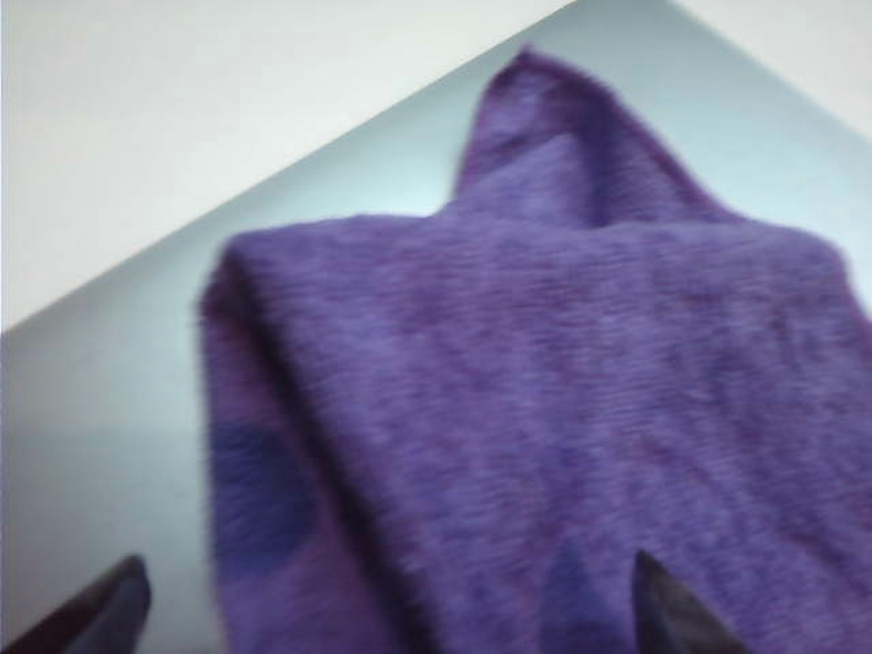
Given the gripper's current pointing direction, how far ahead of the fingertips is the rag located at (545, 410)?

approx. 4.0 centimetres

Operator check: the laptop lid located at (124, 395) left or right of TCP?

left

Which way must you shift to be aligned with the rag located at (545, 410): left or right?

right

How far ahead of the fingertips is the laptop lid located at (124, 395), measured along the gripper's pointing direction?

approx. 5.7 centimetres

